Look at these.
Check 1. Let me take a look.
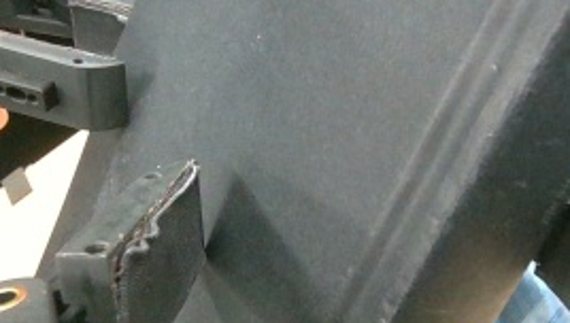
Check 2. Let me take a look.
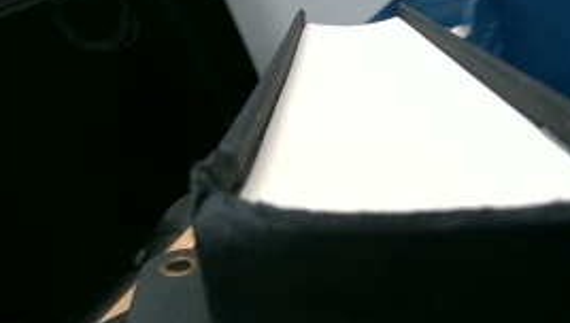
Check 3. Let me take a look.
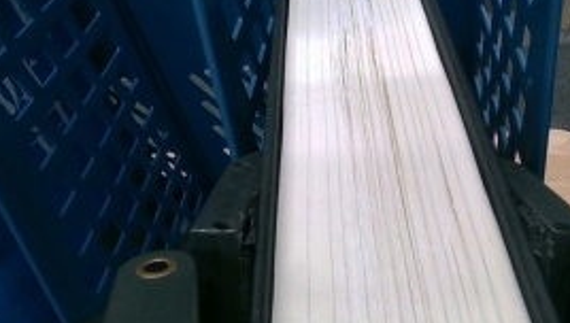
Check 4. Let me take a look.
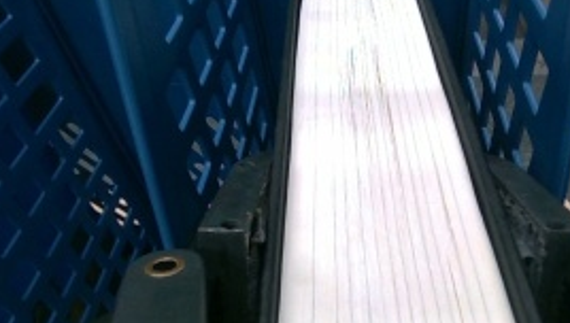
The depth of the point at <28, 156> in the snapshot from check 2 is 57.8in.
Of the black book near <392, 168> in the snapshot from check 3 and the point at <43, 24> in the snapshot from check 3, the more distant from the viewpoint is the point at <43, 24> in the snapshot from check 3.
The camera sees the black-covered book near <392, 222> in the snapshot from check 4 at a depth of 3.1in.
